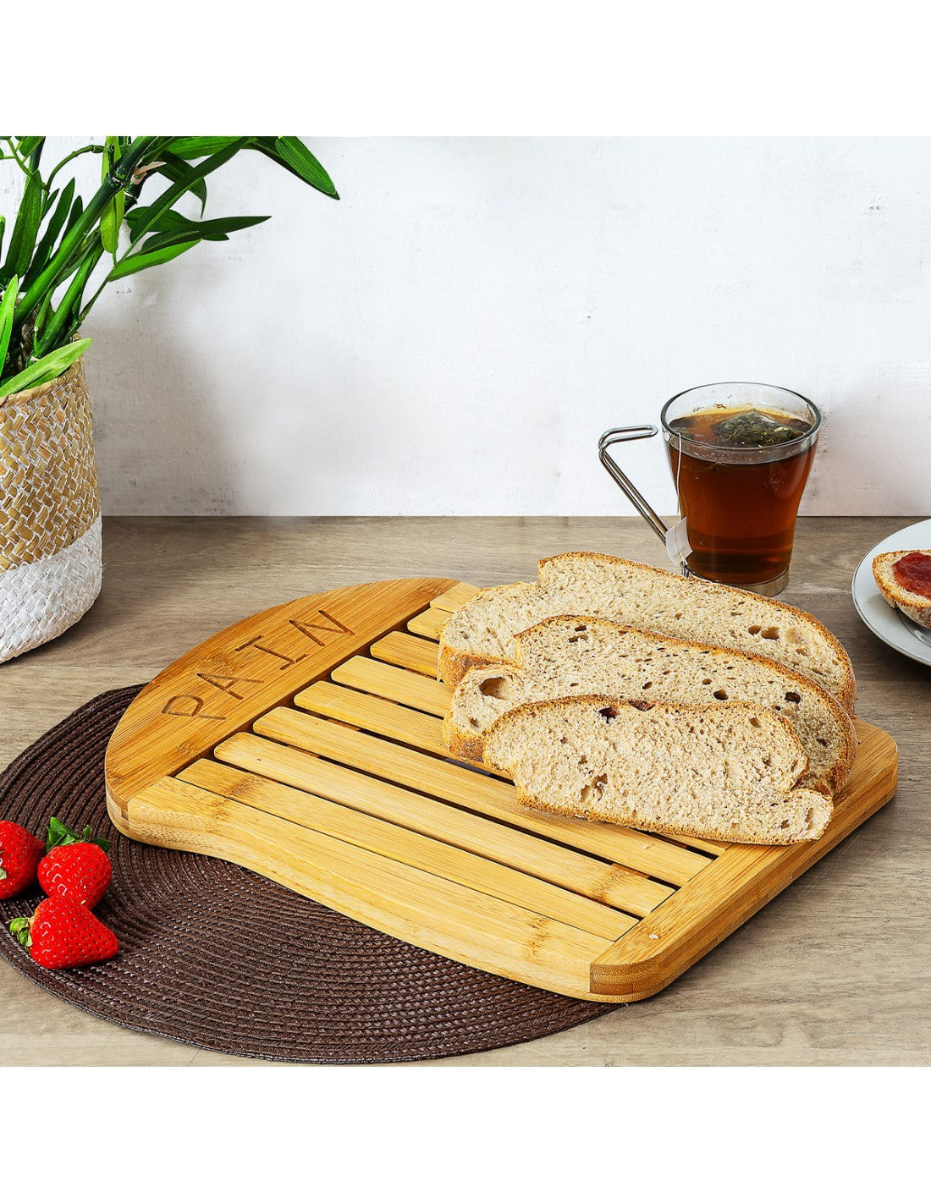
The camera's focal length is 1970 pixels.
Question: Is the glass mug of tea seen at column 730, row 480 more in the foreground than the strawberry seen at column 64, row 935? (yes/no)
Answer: no

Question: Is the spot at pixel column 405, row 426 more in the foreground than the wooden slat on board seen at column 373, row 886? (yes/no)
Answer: no

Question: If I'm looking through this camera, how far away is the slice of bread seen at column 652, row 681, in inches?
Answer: about 32.5 in

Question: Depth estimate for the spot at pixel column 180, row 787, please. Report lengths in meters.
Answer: about 0.810 m

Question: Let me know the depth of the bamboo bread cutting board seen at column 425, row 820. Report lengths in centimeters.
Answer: about 78.8 cm

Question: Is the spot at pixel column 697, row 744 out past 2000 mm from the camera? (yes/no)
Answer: no

